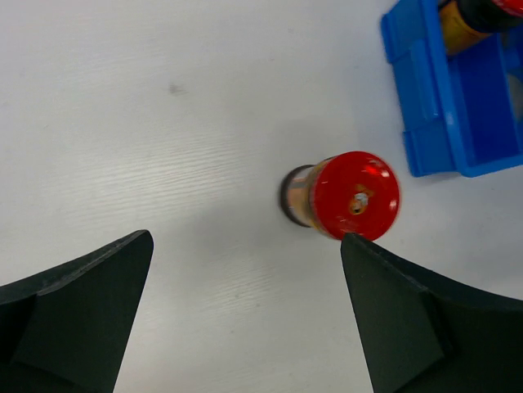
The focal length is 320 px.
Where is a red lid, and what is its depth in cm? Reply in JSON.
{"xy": [355, 194], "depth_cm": 22.3}
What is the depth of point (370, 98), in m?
0.364
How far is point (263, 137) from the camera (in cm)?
34.8
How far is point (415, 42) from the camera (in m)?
0.306
